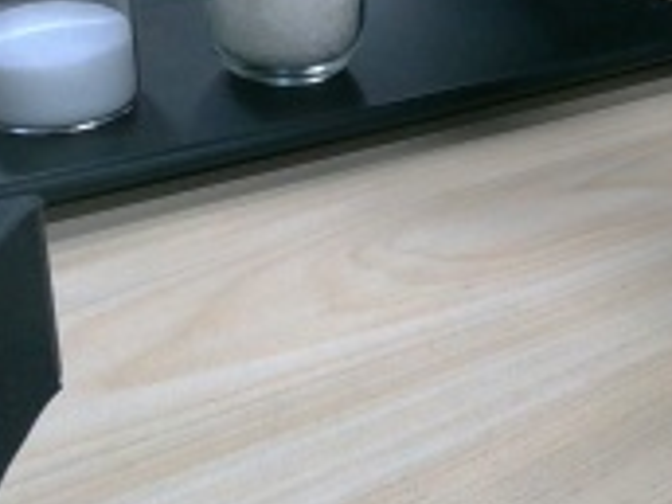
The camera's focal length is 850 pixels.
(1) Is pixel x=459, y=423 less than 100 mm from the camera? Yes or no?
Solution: No.
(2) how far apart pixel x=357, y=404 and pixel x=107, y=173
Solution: 107 mm.
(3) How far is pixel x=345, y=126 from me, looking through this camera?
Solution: 279 mm.
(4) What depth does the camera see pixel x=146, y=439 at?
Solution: 180 mm.
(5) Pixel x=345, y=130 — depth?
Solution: 282 mm.
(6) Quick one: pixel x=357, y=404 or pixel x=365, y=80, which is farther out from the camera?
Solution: Pixel x=365, y=80.
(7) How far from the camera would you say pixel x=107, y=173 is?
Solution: 246 mm.
